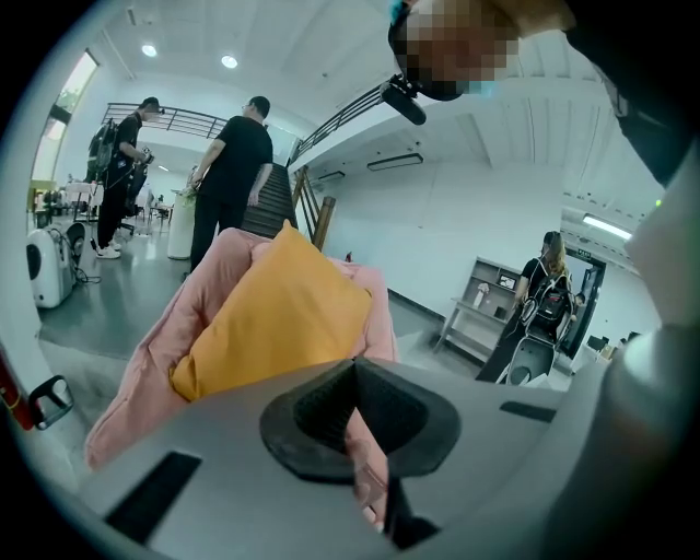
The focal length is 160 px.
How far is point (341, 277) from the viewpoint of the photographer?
1.616 ft

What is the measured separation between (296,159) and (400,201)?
3828 mm

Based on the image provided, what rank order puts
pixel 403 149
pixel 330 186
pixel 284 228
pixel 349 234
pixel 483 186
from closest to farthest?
pixel 284 228, pixel 483 186, pixel 403 149, pixel 349 234, pixel 330 186

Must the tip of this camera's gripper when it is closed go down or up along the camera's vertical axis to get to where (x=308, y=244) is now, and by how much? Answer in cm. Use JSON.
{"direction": "up", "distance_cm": 15.0}

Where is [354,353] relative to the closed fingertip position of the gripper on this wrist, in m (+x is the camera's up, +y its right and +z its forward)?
(-0.182, 0.006, 0.375)

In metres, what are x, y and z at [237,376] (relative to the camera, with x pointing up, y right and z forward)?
(-0.197, -0.224, 0.262)

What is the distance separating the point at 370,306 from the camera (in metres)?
0.53

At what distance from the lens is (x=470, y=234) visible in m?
1.98

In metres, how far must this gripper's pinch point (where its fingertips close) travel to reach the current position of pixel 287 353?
0.29

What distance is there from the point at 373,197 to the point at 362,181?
29.45 inches

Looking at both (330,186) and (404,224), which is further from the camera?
(330,186)

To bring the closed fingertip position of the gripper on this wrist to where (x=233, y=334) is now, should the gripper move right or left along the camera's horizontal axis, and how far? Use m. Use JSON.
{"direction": "left", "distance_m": 0.237}

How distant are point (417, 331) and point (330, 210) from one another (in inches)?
83.66

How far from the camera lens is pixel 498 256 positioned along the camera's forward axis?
1.69 meters

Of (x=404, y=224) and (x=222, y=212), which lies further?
(x=404, y=224)

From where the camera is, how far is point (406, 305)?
103.62 inches

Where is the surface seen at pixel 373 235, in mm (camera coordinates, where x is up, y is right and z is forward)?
(903, 490, 3433)

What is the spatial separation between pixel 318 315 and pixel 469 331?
2.27m

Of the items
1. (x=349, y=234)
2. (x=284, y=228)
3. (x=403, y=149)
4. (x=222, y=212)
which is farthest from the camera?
(x=349, y=234)

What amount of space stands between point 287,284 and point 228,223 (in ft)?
4.04

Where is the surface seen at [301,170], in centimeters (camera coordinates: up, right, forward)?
(289.2, -131.3, 386.4)

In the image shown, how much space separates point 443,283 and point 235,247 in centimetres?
250.6

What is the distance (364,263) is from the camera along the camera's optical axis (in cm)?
356.7

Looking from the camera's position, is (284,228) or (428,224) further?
(428,224)

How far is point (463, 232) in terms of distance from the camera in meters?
2.07

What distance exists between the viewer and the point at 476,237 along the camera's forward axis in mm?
1924

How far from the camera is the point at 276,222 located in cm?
300.2
